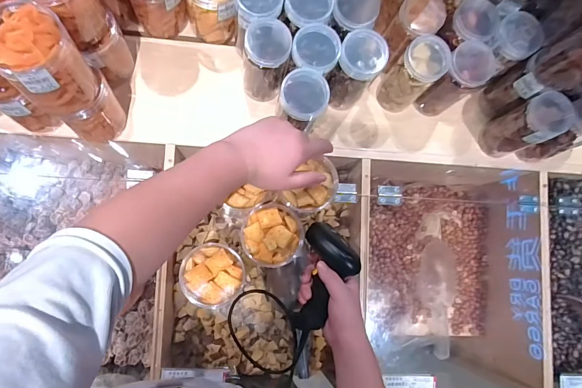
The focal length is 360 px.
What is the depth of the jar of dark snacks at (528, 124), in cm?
59.0
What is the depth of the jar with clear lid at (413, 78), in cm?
57.3
